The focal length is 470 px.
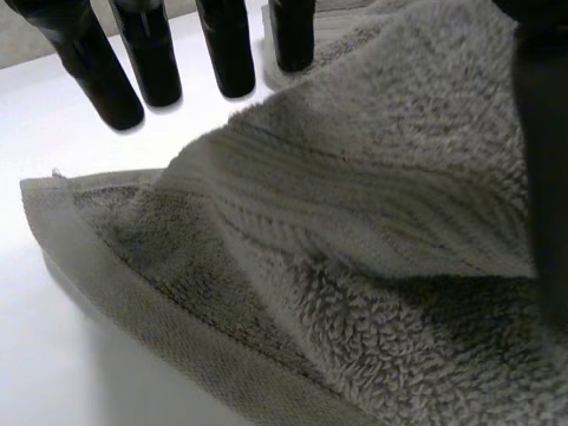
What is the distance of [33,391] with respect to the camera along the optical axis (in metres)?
0.231

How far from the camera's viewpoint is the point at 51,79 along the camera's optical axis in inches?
20.22

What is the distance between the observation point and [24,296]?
273mm

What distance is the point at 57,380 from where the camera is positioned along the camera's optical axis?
23.4 cm

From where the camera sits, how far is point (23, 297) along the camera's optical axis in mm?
273

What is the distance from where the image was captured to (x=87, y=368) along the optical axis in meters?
0.237

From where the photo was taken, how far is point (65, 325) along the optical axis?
0.841ft

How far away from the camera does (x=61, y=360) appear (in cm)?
24.1

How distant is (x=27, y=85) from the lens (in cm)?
51.4

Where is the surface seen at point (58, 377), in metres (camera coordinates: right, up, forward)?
(-0.114, -0.084, 0.235)

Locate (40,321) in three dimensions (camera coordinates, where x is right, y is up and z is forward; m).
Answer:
(-0.135, -0.061, 0.260)
